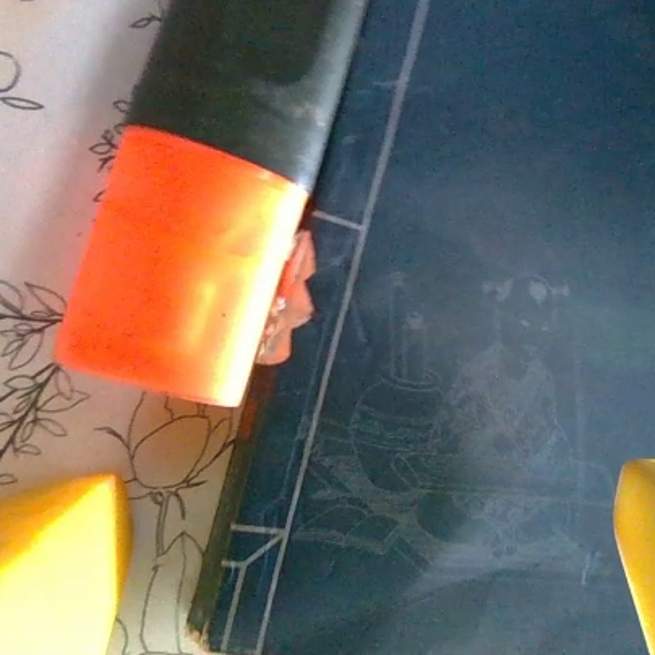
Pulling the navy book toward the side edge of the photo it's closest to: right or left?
right
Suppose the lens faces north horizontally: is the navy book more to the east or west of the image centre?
east
